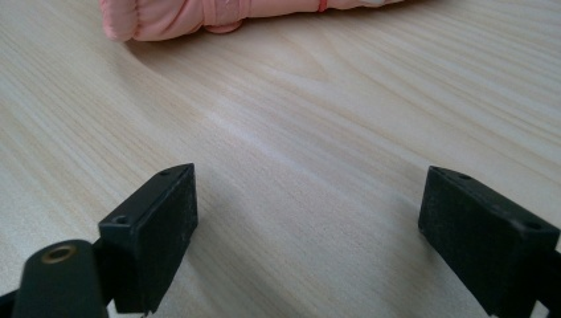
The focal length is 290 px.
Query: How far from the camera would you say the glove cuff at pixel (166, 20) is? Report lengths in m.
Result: 0.120 meters
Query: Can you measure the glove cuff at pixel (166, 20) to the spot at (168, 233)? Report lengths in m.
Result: 0.092 meters
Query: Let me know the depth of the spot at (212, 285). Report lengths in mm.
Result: 94 millimeters
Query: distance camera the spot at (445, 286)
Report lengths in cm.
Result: 9.4 centimeters
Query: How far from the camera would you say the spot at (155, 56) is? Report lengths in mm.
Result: 143 millimeters
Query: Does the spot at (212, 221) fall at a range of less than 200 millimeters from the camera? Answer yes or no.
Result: yes
